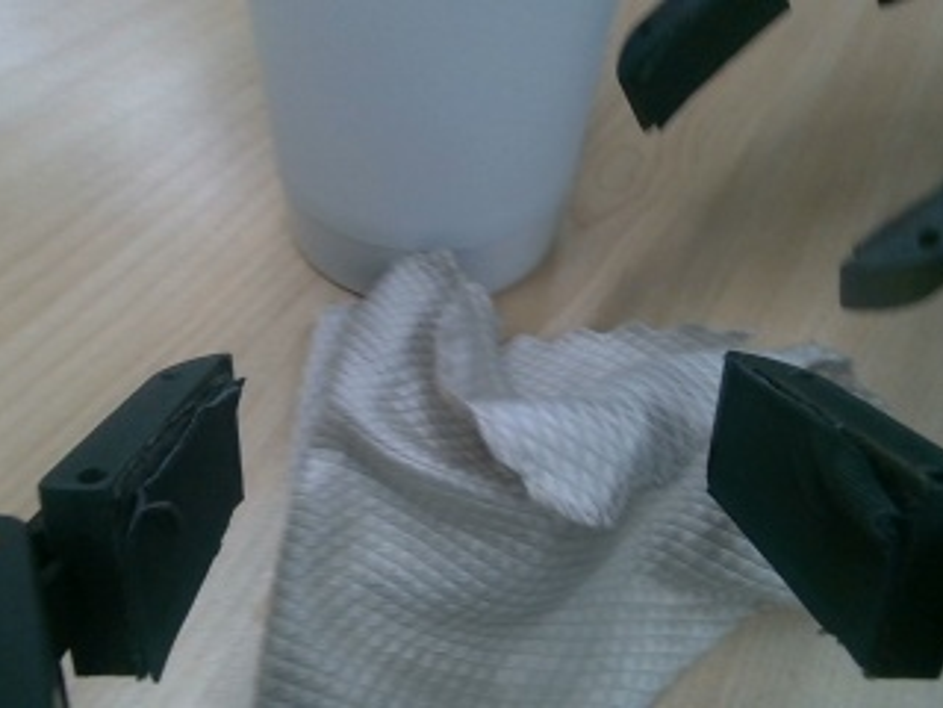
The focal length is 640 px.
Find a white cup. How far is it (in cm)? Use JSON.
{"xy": [431, 92], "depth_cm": 12.8}
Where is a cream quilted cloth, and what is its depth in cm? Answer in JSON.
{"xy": [517, 567], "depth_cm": 12.6}
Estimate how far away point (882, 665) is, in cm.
6.2
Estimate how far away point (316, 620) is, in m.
0.13
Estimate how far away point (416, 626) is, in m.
0.12
